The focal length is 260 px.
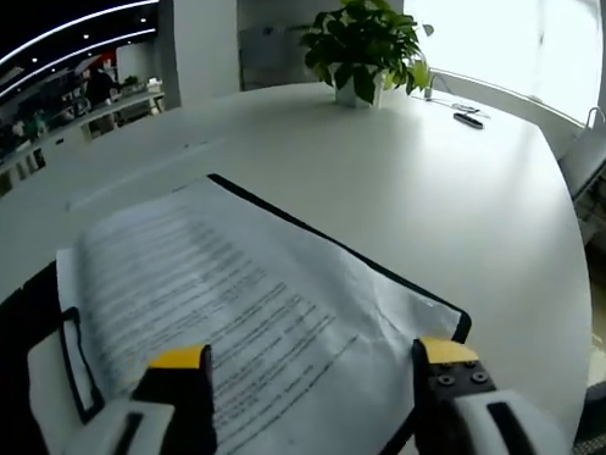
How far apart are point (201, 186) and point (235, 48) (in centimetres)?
287.0

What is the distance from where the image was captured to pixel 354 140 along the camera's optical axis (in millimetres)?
405

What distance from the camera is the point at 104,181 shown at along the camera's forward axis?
0.340 metres

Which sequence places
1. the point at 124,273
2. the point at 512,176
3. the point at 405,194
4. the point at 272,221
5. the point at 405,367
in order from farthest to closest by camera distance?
the point at 512,176 → the point at 405,194 → the point at 272,221 → the point at 124,273 → the point at 405,367

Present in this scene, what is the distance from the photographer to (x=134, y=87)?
3460 mm

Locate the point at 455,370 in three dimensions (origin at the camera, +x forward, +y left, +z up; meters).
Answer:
(0.068, -0.053, -0.050)

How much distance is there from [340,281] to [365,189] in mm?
146

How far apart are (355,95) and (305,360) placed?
66.3cm

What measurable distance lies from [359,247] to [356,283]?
0.051 m

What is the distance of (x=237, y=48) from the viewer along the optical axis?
2.295 metres

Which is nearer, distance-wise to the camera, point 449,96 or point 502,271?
point 502,271

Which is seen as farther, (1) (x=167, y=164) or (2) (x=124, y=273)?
(1) (x=167, y=164)

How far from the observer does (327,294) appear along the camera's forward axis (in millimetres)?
151

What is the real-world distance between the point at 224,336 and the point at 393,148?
368mm

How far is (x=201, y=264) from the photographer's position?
0.176m

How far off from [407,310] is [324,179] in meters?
0.191

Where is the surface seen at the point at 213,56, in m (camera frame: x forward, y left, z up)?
(2.168, 0.960, 1.803)

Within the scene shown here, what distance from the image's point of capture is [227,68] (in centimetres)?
236.9

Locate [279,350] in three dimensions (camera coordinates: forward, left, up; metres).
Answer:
(0.123, 0.012, -0.064)

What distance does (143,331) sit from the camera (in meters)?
0.126

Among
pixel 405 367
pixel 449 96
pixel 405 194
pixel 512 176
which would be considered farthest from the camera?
pixel 449 96

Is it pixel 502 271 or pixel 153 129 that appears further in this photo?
pixel 153 129

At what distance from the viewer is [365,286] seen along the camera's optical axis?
6.07 inches
